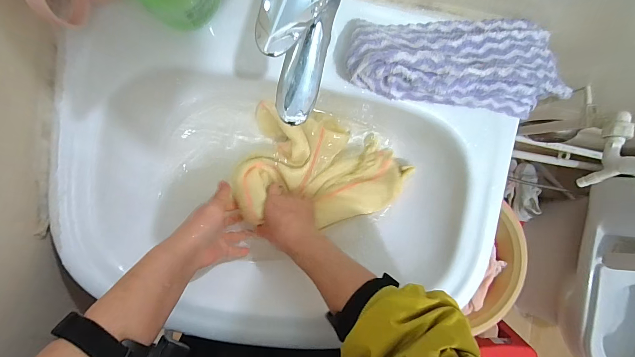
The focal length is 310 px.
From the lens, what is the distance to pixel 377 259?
0.490 meters

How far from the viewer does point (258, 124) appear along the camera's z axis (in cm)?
50.3

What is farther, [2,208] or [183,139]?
[183,139]

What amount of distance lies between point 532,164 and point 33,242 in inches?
58.51

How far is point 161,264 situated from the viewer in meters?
0.318

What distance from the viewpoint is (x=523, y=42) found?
368 mm

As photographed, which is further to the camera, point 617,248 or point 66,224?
point 617,248

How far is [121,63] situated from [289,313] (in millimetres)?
388

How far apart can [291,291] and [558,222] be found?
4.733ft

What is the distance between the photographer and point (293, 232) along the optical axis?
38.7cm

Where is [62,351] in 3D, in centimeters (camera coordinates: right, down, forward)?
(-20.9, 14.2, 25.1)

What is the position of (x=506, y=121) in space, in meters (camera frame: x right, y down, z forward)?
(0.245, -0.074, 0.400)

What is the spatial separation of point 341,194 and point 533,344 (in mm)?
1441

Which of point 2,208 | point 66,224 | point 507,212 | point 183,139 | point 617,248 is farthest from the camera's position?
point 617,248

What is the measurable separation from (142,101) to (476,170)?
0.445 metres

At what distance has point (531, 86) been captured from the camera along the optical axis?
0.366 m

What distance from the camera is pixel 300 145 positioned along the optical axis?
0.471m

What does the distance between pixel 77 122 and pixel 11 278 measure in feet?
0.595

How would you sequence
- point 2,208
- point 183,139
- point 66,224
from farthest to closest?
point 183,139
point 66,224
point 2,208

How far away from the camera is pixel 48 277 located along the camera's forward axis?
37.9cm

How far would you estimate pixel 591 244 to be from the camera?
933 mm

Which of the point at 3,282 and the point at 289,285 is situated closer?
the point at 3,282

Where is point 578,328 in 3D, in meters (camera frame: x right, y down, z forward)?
(0.837, 0.483, 0.985)
